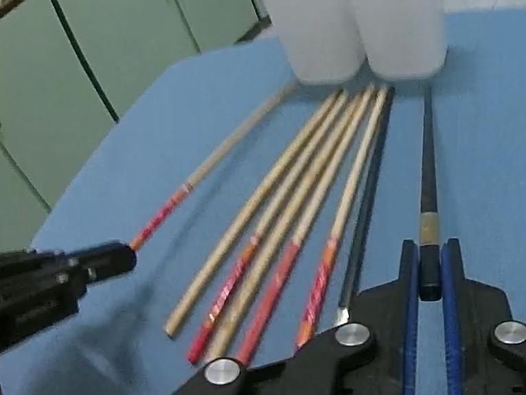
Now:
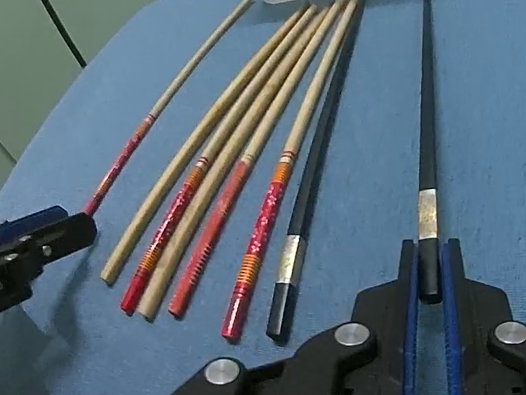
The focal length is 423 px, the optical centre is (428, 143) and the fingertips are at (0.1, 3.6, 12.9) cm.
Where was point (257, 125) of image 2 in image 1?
[303, 209]
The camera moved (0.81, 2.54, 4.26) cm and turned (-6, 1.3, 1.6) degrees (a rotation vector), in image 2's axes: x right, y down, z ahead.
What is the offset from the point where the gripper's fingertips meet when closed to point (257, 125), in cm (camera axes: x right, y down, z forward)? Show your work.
In image 1: (303, 209)
Lens distortion: too large to triangulate
Estimated depth ≈ 21.2 cm
Right of the camera ≈ -9.1 cm
Down from the camera ≈ -1.0 cm
Offset = (right, down, depth) - fingertips = (-9.1, -1.0, 21.2) - (0.1, 3.6, 12.9) = (-9.2, -4.6, 8.3) cm
Would closing now pinch that exact spot? no
